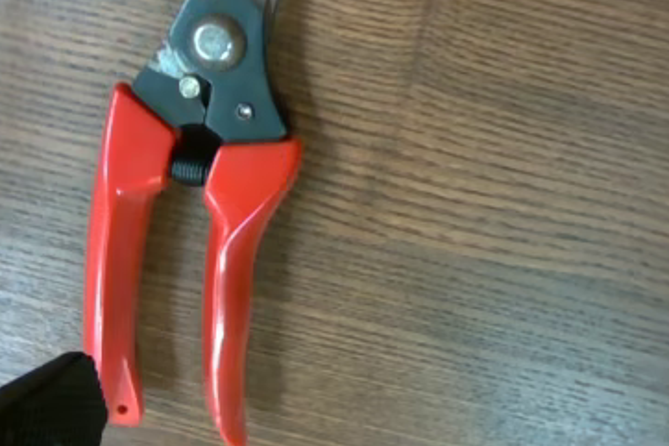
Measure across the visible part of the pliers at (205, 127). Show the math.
Physical size: about 4.9 cm
Edges: (109, 109), (300, 146)
Size in pixels = sqrt((300 - 109)^2 + (146 - 109)^2) = 195 px
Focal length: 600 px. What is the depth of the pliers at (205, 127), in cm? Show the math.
Distance from the camera = focal length * physical size / size in pixels = 600 * 4.9 / 195 = 15.1 cm
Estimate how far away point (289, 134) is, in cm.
16.1
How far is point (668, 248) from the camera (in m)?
0.177
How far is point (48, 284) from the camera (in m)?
0.177
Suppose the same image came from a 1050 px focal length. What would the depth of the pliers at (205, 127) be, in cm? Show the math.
Distance from the camera = focal length * physical size / size in pixels = 1050 * 4.9 / 195 = 26.4 cm
